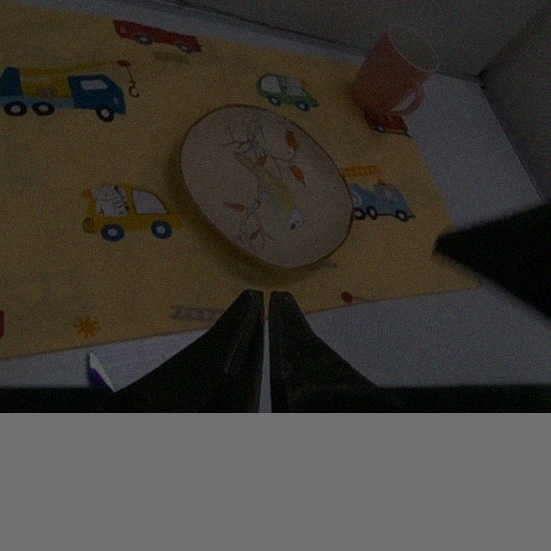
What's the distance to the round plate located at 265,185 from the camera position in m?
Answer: ~0.551 m
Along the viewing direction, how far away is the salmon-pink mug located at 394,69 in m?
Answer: ~0.664 m
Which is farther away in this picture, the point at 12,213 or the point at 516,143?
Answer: the point at 516,143
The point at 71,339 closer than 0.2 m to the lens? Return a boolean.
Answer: false
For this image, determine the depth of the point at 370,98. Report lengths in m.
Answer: ~0.708 m
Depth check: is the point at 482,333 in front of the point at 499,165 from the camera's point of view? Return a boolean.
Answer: true
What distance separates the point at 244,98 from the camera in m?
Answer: ~0.618 m
